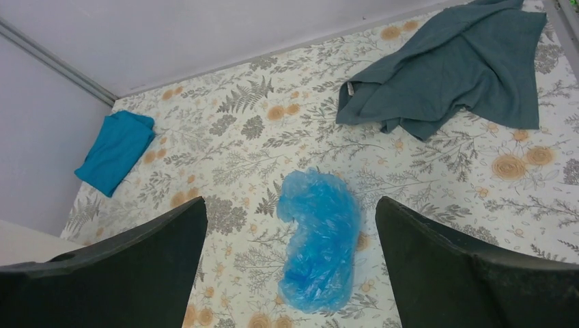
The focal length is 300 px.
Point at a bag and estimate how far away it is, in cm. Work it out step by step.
Pixel: (290, 201)
Edges: (288, 240), (358, 240)
Apparent span = 358 - 288 = 70 px
Actual span ~ 10.5 cm
Distance = focal length * actual span / apparent span = 300 * 10.5 / 70 = 45.0 cm
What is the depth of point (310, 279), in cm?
40.5
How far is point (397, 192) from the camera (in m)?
0.464
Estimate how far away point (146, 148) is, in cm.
76.6
